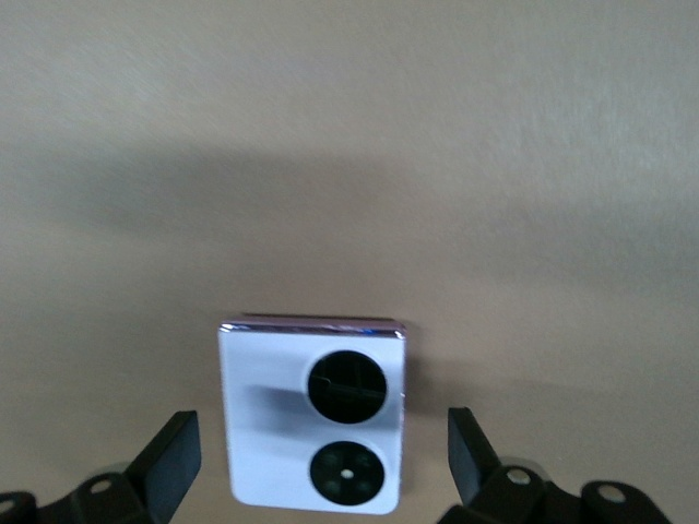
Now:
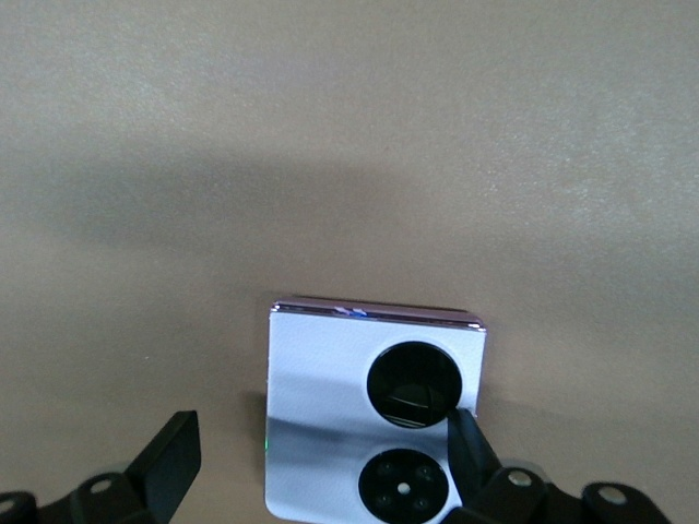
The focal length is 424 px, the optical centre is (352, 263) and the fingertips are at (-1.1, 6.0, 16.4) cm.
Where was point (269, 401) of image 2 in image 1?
[226, 406]
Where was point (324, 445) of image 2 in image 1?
[277, 441]
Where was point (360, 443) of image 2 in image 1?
[307, 438]
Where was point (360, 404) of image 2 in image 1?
[303, 405]
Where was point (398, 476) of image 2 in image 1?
[341, 464]
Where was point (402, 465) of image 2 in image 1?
[343, 455]
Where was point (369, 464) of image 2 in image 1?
[316, 455]
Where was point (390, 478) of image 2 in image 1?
[335, 466]
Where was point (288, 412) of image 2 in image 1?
[244, 414]
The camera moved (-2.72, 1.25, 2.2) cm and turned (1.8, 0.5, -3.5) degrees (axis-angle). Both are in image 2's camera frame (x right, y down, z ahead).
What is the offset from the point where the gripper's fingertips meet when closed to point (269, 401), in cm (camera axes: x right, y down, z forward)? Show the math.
Same point in image 1: (226, 406)
Lens distortion: small
With the camera's turn undone = (226, 406) rotated by (-1.8, -0.5, 3.5) degrees = (212, 413)
Disparity in x = 212 - 269 = -57 px
Pixels from centre = 212 - 352 = -140 px
Depth = (focal length * move right - pixels from centre * move ahead) / disparity = (424 * (-2.72) - (-140) * 2.2) / (-57) = (-1153.28 - (-308)) / (-57) = -845.28 / (-57) = 14.8 cm
Right of the camera = (x - centre x) * depth / focal length = (269 - 352) * 14.8 / 424 = -2.9 cm
Down from the camera = (y - centre y) * depth / focal length = (401 - 263) * 14.8 / 424 = 4.8 cm
From the fingertips = (right, down, depth) - fingertips = (-2.9, 4.8, 14.8) - (-1.1, 6.0, 16.4) = (-1.8, -1.2, -1.6) cm
Would closing now pinch that exact spot? maybe
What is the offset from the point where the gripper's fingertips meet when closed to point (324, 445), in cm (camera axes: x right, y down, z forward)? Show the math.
Same point in image 1: (277, 441)
Lens distortion: small
With the camera's turn undone = (277, 441) rotated by (-1.8, -0.5, 3.5) degrees = (261, 452)
Disparity in x = 261 - 324 = -63 px
Pixels from centre = 261 - 352 = -91 px
Depth = (focal length * move right - pixels from centre * move ahead) / disparity = (424 * (-2.72) - (-91) * 2.2) / (-63) = (-1153.28 - (-200.2)) / (-63) = -953.08 / (-63) = 15.1 cm
Right of the camera = (x - centre x) * depth / focal length = (324 - 352) * 15.1 / 424 = -1.0 cm
Down from the camera = (y - centre y) * depth / focal length = (445 - 263) * 15.1 / 424 = 6.5 cm
From the fingertips = (right, down, depth) - fingertips = (-1.0, 6.5, 15.1) - (-1.1, 6.0, 16.4) = (0.1, 0.5, -1.3) cm
Would closing now pinch that exact spot? yes
